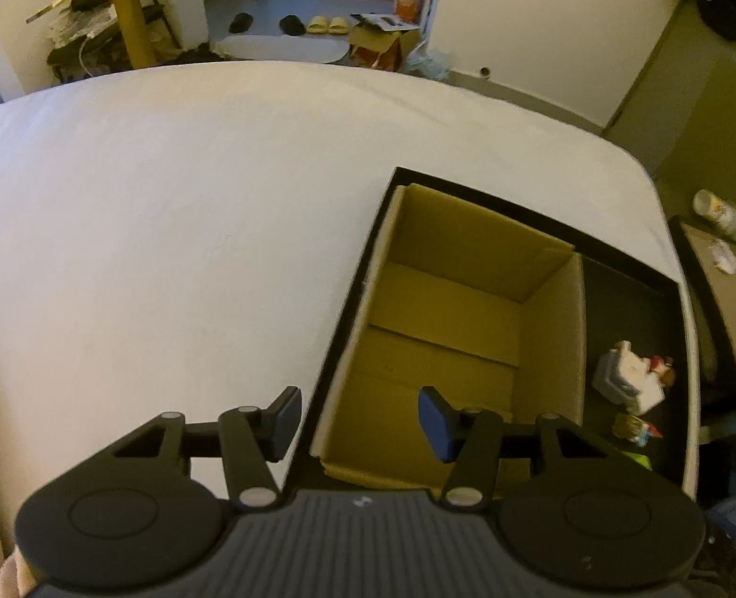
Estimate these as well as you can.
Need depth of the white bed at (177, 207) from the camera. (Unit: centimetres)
Approximately 35.2 cm.
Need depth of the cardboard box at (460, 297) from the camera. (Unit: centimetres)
Approximately 31.1 cm.
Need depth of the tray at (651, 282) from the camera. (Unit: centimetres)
Approximately 36.2 cm.
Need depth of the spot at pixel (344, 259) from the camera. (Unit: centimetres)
Approximately 33.8 cm.
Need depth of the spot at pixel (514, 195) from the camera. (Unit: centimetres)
Approximately 40.2 cm.
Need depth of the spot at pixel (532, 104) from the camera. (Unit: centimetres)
Approximately 123.0 cm.
